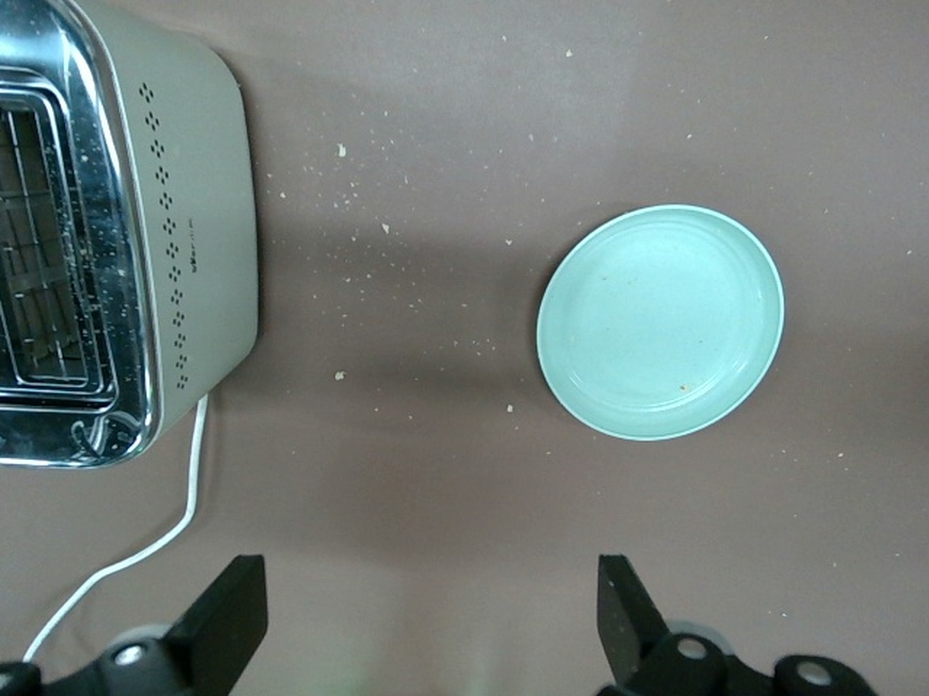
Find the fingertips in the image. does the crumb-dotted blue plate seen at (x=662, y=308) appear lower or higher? Higher.
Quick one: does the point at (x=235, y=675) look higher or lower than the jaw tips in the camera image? Lower.
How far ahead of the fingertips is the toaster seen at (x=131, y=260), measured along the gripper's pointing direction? 12.0 centimetres.
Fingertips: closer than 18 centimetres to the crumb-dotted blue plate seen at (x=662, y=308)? No.
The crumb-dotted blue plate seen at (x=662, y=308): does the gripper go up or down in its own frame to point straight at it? Up.
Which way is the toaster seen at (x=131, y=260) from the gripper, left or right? Left.
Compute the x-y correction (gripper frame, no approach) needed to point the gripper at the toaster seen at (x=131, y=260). 15.6 centimetres to the left, 9.8 centimetres up.
